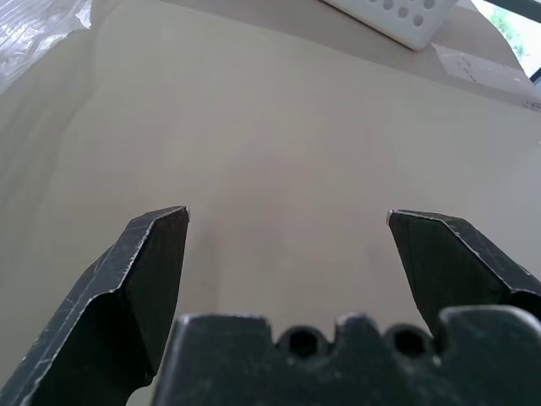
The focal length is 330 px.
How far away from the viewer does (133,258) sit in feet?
0.212

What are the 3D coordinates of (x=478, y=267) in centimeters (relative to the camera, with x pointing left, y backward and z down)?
(-4.2, -6.5, 1.3)

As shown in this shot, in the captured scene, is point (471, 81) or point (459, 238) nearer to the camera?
point (459, 238)

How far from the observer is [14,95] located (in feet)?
0.503

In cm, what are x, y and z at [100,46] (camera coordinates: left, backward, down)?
(9.6, -19.0, -9.0)

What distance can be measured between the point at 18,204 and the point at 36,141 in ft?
0.114

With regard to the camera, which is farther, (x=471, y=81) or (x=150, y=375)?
(x=471, y=81)

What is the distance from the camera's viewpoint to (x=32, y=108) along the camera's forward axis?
0.499 feet

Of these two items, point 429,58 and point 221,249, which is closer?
point 221,249

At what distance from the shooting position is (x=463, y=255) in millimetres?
70

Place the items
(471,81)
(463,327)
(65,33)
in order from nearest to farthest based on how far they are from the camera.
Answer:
(463,327) → (65,33) → (471,81)

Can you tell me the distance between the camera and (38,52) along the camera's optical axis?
17.3 cm

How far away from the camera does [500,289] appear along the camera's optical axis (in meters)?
0.061

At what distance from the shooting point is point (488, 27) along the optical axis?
402 mm

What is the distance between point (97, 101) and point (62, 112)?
0.69 inches

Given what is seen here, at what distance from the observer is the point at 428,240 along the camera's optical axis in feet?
0.271

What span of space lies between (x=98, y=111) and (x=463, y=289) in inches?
6.58

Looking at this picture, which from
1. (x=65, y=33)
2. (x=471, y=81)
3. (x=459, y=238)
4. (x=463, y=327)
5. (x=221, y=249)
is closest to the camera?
(x=463, y=327)

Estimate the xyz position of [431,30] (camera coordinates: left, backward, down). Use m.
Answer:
(-0.144, -0.286, -0.148)

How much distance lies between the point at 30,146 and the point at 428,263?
0.515ft

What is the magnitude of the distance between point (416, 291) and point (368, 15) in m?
0.290

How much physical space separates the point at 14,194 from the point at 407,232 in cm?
13.9

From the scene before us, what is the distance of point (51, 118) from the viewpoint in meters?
0.152
